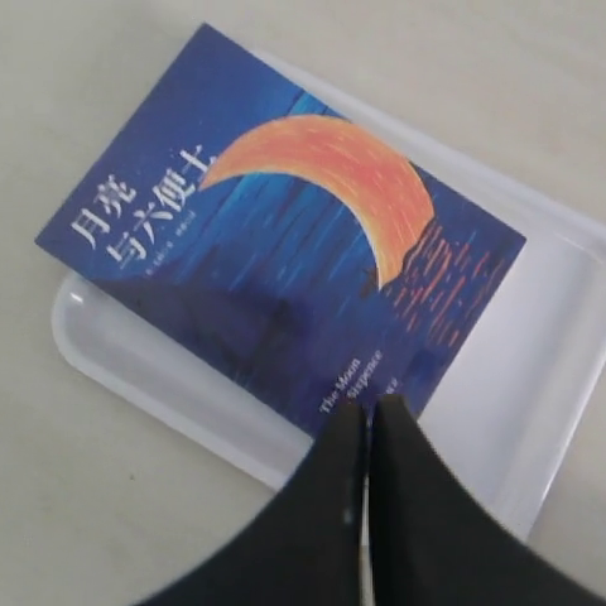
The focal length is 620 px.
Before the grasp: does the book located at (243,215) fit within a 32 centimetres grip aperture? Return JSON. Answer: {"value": true}
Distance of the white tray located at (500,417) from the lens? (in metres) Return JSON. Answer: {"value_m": 0.315}
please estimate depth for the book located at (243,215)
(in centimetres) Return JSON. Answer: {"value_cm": 31.4}
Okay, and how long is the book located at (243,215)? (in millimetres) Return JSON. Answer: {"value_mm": 204}
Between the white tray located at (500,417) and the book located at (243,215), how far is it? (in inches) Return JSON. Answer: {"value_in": 6.5}
